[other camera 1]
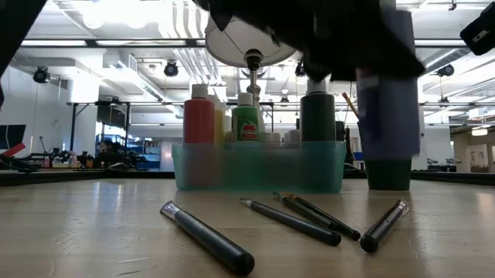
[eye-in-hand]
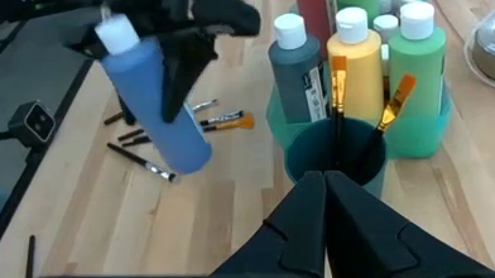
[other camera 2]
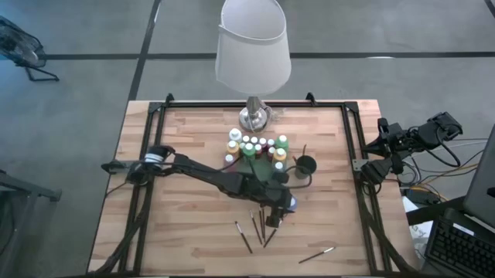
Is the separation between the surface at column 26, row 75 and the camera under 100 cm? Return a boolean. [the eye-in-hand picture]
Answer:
False
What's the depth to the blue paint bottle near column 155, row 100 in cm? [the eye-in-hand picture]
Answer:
Approximately 36.6 cm.
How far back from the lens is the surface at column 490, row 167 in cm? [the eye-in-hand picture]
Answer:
Maybe 39.0 cm.
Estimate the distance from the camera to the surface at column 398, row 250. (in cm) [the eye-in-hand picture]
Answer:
Estimated at 6.2 cm.
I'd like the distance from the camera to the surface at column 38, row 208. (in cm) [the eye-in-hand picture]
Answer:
Looks like 52.1 cm.
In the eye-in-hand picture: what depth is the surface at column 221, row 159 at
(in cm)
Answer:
Approximately 49.8 cm.
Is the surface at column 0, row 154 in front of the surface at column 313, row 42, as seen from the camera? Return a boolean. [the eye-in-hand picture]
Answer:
False
